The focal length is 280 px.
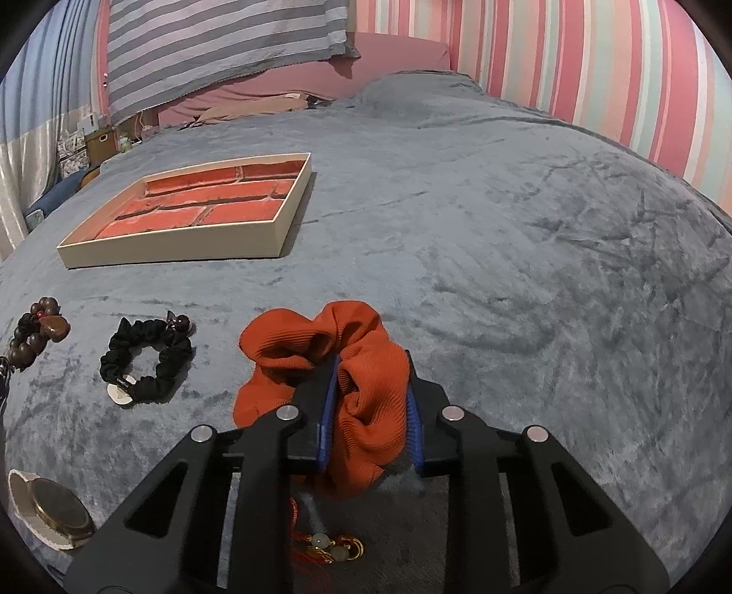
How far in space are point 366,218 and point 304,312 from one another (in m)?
0.139

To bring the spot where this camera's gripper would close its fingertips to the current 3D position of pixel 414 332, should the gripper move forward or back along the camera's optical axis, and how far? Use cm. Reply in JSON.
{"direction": "forward", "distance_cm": 3.8}

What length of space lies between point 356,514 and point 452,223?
9.82 inches

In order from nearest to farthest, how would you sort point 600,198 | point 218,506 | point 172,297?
point 218,506, point 172,297, point 600,198

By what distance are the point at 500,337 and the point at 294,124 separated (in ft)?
3.106

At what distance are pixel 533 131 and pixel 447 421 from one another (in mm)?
528

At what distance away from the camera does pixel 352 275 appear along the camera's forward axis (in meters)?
0.209

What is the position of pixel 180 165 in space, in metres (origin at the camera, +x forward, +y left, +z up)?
(0.515, 0.439, 0.298)

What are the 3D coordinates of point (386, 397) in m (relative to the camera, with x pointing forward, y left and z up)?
(0.085, -0.007, -0.033)

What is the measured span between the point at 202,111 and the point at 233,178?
156.3cm

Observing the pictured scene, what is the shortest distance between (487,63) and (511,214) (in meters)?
1.567

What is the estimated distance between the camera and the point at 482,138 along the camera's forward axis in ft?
1.448

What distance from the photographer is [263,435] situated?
64 mm

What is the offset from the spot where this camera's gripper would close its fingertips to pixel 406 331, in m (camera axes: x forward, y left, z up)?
(0.039, -0.023, 0.012)

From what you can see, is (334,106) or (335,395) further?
(334,106)

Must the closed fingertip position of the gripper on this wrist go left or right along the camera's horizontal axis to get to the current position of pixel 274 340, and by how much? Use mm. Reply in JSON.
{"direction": "left", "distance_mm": 36}

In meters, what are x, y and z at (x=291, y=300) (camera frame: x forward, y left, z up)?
(0.190, 0.051, -0.007)

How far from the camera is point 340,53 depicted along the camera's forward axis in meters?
1.203

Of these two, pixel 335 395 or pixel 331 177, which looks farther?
pixel 331 177

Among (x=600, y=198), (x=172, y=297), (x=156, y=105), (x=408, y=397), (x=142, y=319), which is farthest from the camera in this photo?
(x=156, y=105)

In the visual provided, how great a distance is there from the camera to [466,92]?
1.121 m

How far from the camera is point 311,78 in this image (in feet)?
4.470

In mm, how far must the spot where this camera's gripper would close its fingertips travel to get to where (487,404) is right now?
70

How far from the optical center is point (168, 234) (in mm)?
209

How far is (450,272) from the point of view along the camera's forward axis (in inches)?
8.20

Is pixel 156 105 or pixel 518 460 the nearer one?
pixel 518 460

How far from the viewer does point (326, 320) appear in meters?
0.115
